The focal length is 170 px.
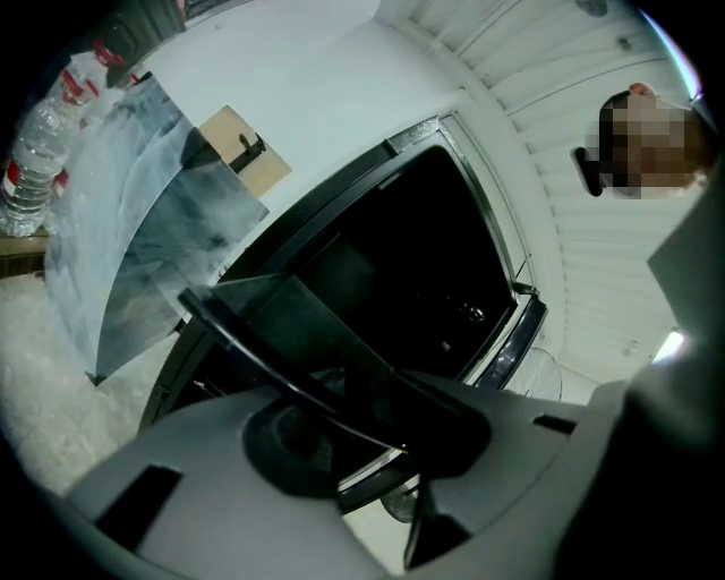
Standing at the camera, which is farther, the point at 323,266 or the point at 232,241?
the point at 232,241

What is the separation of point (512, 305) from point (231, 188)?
686 mm

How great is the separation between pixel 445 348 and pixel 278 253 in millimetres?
329

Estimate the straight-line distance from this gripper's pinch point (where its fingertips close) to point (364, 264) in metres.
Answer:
0.39

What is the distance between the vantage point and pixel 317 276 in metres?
0.45

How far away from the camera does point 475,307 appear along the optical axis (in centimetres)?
29.9

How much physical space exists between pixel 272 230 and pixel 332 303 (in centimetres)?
35.1

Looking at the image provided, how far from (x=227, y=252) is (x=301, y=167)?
0.50m

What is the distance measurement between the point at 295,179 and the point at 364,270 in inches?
21.95

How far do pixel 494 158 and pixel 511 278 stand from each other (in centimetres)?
174.2

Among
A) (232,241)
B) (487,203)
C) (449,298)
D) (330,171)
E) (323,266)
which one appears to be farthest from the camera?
(330,171)

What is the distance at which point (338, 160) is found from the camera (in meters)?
0.70

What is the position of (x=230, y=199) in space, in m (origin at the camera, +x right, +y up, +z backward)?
(-0.354, 0.233, -0.358)

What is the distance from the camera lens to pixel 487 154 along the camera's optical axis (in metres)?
1.15

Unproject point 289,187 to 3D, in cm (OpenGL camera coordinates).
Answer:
(-32.7, 44.2, -65.9)

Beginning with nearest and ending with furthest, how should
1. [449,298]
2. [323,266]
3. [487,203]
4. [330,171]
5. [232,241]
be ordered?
1. [487,203]
2. [449,298]
3. [323,266]
4. [232,241]
5. [330,171]

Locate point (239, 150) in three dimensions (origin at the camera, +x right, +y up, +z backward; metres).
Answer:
(-0.505, 0.561, -0.491)

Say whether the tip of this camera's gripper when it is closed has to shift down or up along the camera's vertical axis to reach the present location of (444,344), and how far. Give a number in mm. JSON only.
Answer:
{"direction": "down", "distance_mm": 62}

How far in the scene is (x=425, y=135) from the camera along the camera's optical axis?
0.16 metres

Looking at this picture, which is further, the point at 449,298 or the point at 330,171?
the point at 330,171

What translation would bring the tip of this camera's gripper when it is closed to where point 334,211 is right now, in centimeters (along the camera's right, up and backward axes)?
(-3.5, 12.4, -3.9)

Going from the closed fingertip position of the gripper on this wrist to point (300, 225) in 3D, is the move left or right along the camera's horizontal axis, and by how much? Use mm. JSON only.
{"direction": "left", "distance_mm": 63}

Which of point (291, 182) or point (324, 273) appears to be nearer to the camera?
point (324, 273)

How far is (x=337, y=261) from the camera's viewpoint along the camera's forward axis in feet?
1.50

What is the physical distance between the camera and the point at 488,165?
47.08 inches

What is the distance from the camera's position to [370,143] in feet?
2.46

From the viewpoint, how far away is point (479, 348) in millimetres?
266
